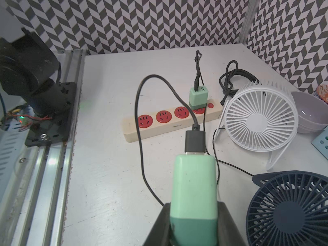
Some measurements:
Operator: camera to the mint-green boxy plug adapter seen at x=193, y=187 distance pls
Robot: ~78 mm
Operator: What's the range from the camera to the surface at x=276, y=104?
Robot: ~201 mm
Operator: How far from the mint-green boxy plug adapter seen at x=193, y=187 is the surface at x=117, y=103?
Robot: ~368 mm
